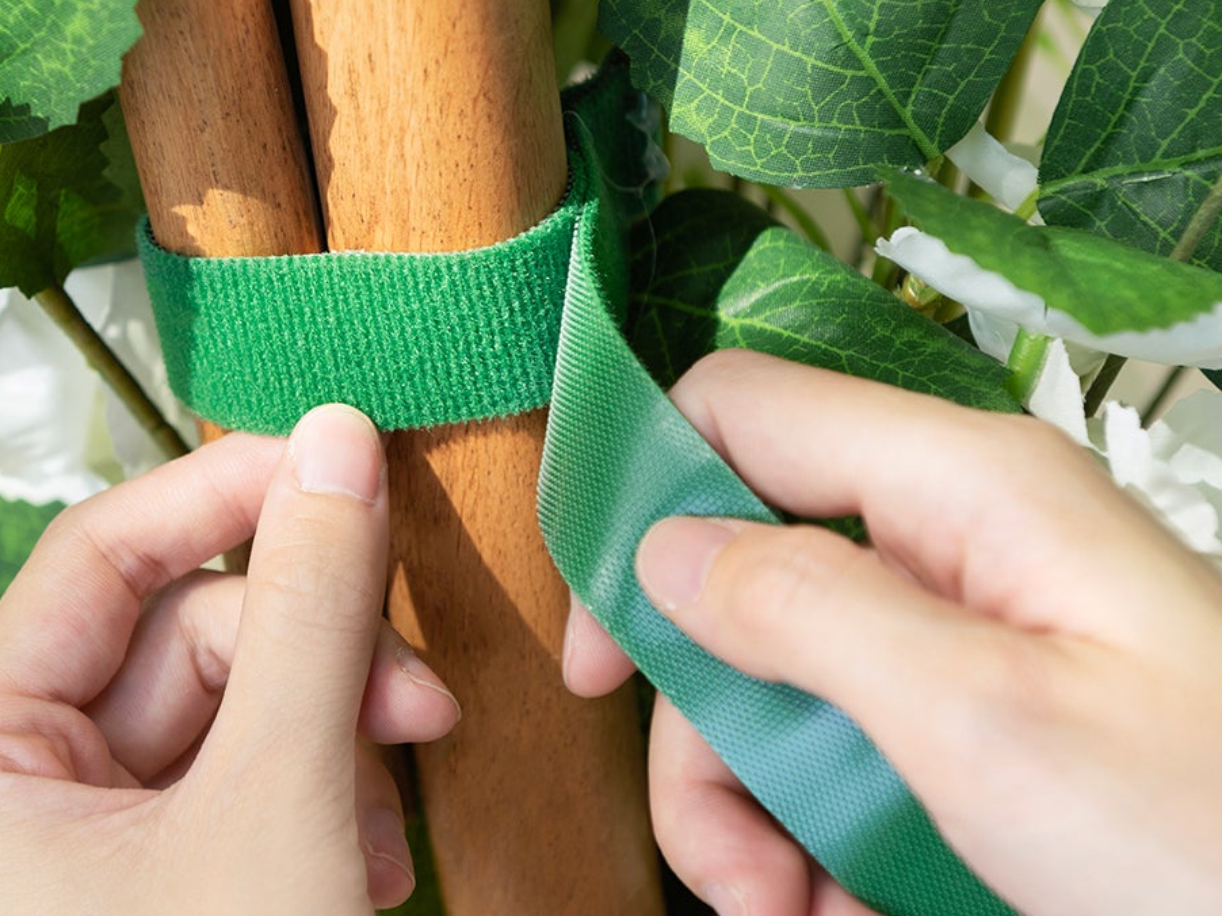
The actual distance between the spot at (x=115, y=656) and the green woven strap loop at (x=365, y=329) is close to 10.4 cm.
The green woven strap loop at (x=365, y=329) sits 39.7 cm from the camera.
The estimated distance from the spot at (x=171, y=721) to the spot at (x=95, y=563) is 3.9 cm.
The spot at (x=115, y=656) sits 47.2 cm from the camera.
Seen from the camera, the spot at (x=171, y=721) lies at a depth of 48.0 cm.
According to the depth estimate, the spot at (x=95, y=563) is 46.0 cm from the camera.
